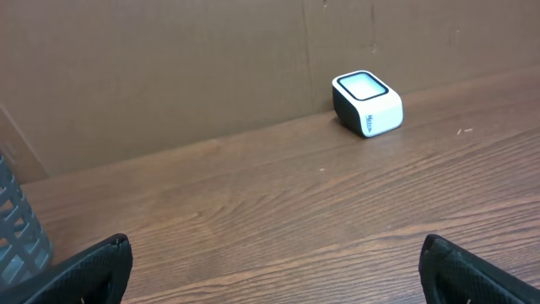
What depth would a depth sensor at the camera report for the scanner at (366, 103) (m)? Tell me briefly. Answer: Estimated at 0.480 m.
What depth would a depth sensor at the camera report for the surface at (515, 143) (m)? Tell me briefly. Answer: Estimated at 0.402 m.
What depth would a depth sensor at the camera report for the cardboard wall at (169, 76) (m)? Tell me briefly. Answer: Estimated at 0.573 m.
What depth would a depth sensor at the camera report for the surface at (402, 92) (m)? Tell me briefly. Answer: Estimated at 0.651 m.
What depth would a depth sensor at the camera report for the surface at (26, 174) (m)? Tell me briefly. Answer: Estimated at 0.640 m.
What depth would a depth sensor at the camera report for the basket at (17, 232) (m)? Tell me briefly. Answer: Estimated at 0.265 m.
Tell me the distance from the viewpoint to the surface at (380, 164). Give it in m. Answer in a sentence. Answer: The depth is 0.421 m.
